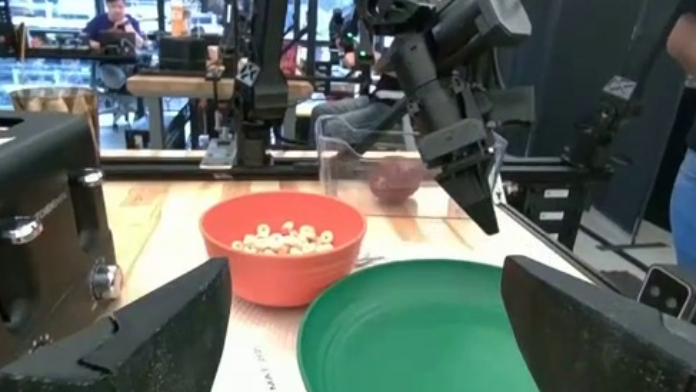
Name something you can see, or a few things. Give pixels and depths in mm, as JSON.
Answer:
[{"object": "table", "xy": [170, 233], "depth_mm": 540}]

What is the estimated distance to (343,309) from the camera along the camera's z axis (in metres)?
0.371

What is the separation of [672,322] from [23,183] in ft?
1.000

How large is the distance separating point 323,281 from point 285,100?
40.9cm

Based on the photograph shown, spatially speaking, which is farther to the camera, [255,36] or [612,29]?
[612,29]

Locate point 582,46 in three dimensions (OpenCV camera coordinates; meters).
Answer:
(1.511, -0.966, 3.051)

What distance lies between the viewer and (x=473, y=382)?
1.088ft

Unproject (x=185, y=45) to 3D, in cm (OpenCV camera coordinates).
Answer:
(-66.7, -61.6, 185.9)

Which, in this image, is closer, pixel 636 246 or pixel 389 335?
pixel 389 335

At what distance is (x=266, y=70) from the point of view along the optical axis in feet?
2.221

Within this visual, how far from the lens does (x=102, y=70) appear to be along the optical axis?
3.050 meters

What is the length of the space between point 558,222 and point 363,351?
0.678 m

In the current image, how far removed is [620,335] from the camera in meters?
0.070

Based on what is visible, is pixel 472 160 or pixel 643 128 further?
pixel 643 128

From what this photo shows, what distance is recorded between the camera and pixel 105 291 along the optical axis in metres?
0.353

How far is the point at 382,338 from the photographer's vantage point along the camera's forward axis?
0.363m

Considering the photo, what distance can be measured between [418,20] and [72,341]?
0.446 metres

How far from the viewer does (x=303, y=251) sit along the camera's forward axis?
17.02 inches
